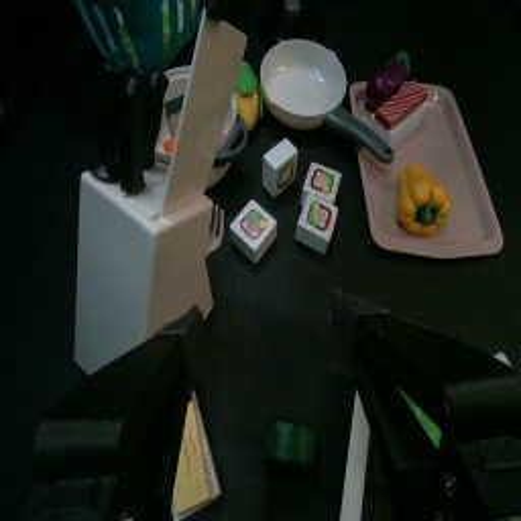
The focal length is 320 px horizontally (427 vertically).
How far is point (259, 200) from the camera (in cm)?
37.0
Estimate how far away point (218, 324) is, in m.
0.307
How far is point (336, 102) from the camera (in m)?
0.422
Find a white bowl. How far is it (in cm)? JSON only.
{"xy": [302, 80], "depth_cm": 45.5}
